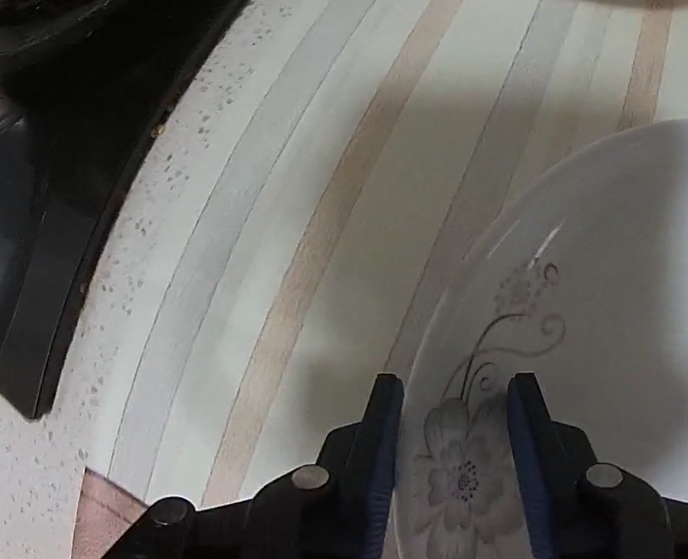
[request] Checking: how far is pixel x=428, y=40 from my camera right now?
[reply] 18.2 cm
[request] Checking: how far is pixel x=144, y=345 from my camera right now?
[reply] 17.7 cm
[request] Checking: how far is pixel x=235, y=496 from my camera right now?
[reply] 15.8 cm
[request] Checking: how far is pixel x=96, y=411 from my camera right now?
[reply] 17.7 cm
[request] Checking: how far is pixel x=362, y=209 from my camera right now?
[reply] 17.1 cm
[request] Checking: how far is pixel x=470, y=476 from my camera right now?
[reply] 11.5 cm
